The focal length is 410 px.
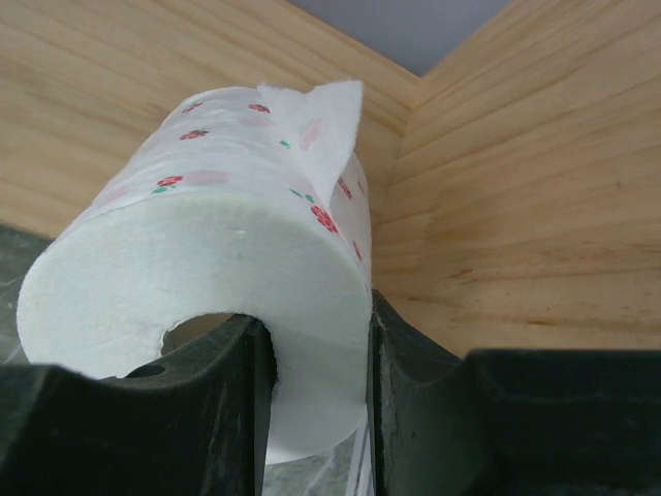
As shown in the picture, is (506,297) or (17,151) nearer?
(506,297)

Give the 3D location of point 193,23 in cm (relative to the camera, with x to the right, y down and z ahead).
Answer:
(-9.2, -14.0, 25.5)

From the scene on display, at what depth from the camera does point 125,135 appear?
234 mm

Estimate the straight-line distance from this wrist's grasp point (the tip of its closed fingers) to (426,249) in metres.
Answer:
0.092

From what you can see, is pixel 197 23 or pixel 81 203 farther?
pixel 197 23

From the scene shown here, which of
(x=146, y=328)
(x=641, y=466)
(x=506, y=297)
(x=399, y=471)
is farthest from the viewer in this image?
(x=506, y=297)

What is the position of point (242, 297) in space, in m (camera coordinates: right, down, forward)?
(-0.025, 0.014, 0.106)

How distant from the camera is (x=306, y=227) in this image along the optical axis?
100 mm

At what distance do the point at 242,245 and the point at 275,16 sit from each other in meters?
0.236

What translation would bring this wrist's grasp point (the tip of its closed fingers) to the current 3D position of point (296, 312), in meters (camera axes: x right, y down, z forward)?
(-0.008, 0.001, -0.039)

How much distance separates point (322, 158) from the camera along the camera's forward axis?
0.449 feet

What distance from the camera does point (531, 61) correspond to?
0.193m

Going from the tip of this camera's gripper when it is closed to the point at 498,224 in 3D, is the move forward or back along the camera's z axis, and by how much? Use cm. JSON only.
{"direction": "forward", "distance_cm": 2.7}

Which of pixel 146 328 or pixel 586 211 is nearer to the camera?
pixel 146 328

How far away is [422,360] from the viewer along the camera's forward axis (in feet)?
0.259

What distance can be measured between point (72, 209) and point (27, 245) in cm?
29.9

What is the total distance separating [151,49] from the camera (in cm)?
24.4

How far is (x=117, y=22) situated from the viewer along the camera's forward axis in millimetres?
238

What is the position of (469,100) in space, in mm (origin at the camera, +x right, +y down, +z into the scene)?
(76, -84, 235)

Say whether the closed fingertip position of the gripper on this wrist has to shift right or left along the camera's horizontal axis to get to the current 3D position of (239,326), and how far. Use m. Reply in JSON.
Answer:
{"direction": "left", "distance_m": 0.022}

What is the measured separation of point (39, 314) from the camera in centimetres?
10.1

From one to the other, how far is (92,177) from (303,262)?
7.22 inches

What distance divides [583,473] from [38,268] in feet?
0.366

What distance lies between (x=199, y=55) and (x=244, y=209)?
20.5cm

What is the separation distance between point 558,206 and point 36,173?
0.255 meters

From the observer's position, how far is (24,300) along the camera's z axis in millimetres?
99

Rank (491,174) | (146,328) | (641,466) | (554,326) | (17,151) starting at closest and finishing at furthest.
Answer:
(641,466), (146,328), (554,326), (491,174), (17,151)
